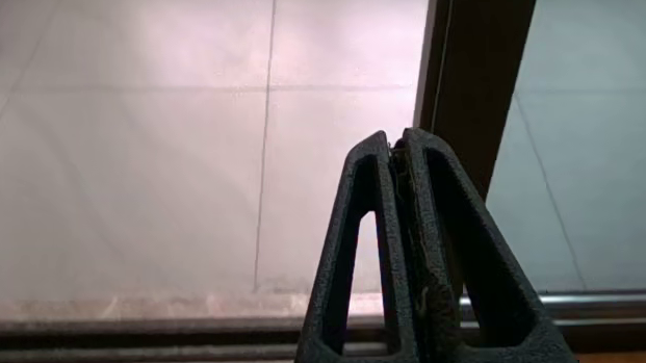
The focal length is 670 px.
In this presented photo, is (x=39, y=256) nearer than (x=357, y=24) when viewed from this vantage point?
Yes

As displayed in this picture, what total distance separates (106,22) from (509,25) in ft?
4.626

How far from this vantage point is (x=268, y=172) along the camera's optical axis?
1.428 metres

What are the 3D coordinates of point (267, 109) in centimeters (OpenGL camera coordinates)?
(-13.1, 16.7, -156.1)

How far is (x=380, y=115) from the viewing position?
1.548 meters

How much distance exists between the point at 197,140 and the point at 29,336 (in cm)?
57.8

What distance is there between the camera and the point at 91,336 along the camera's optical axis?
3.446ft

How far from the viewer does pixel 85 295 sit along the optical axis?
121.0 centimetres

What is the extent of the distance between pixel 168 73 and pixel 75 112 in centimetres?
23.8

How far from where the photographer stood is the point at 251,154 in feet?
4.793

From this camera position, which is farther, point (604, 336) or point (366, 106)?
point (366, 106)

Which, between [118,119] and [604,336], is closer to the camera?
[604,336]

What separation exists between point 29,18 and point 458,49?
4.890 feet

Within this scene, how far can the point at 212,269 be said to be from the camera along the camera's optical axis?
1262 mm

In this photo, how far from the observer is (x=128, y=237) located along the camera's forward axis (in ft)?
4.267

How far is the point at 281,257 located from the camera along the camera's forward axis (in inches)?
50.30

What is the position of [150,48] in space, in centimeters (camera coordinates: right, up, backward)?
(-44.1, 33.8, -170.3)

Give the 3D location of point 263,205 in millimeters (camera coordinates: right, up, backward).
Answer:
(-122, -50, -1366)

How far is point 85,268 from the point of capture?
4.110 ft

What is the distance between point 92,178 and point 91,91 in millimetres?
289

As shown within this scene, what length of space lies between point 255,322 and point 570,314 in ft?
1.626
